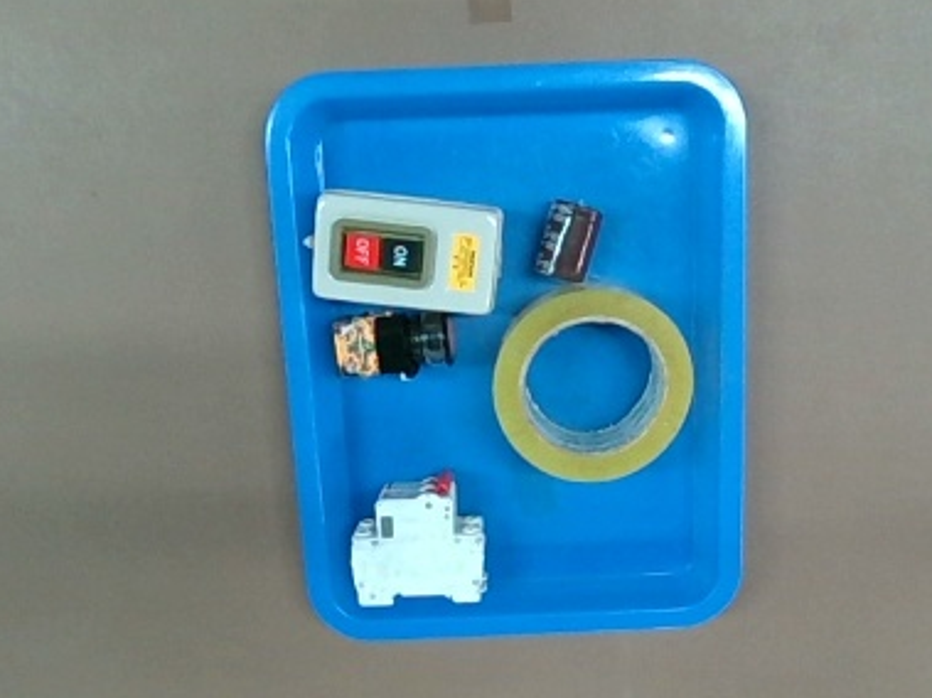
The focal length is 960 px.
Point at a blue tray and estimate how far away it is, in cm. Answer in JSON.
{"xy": [638, 138], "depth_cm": 54.6}
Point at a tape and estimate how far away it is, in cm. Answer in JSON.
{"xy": [574, 453], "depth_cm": 54.2}
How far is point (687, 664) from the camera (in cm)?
62.5
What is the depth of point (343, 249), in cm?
50.5
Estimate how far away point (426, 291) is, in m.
0.514
